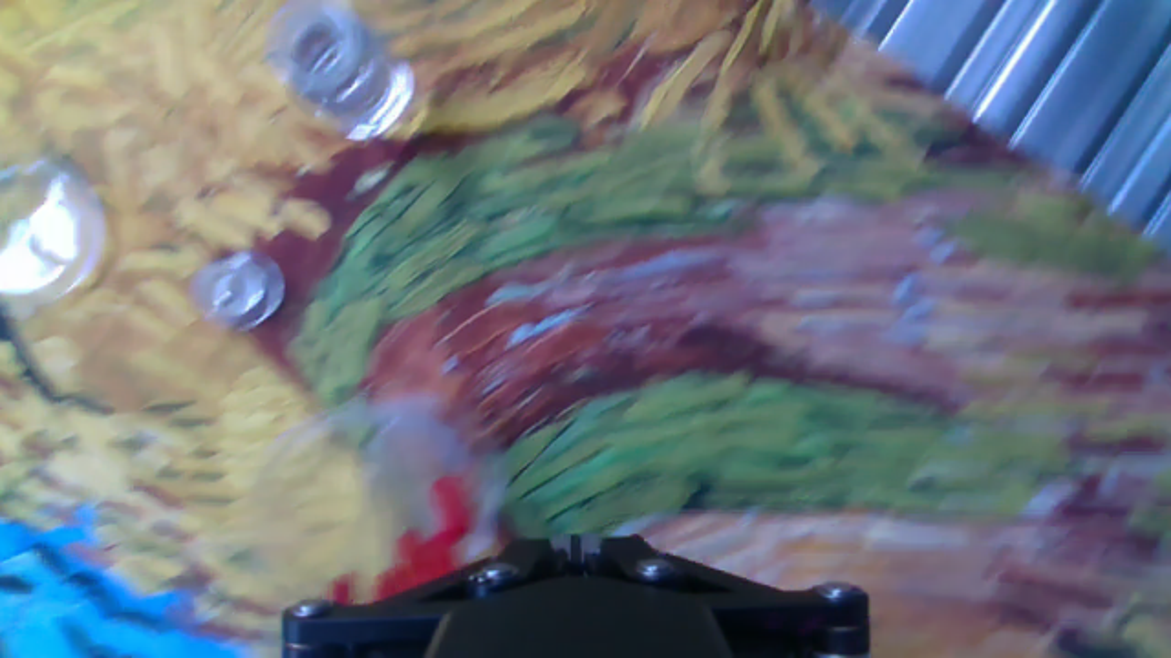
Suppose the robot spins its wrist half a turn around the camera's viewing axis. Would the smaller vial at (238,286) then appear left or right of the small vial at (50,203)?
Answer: Left
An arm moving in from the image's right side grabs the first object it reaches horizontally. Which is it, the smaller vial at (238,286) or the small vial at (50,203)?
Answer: The smaller vial
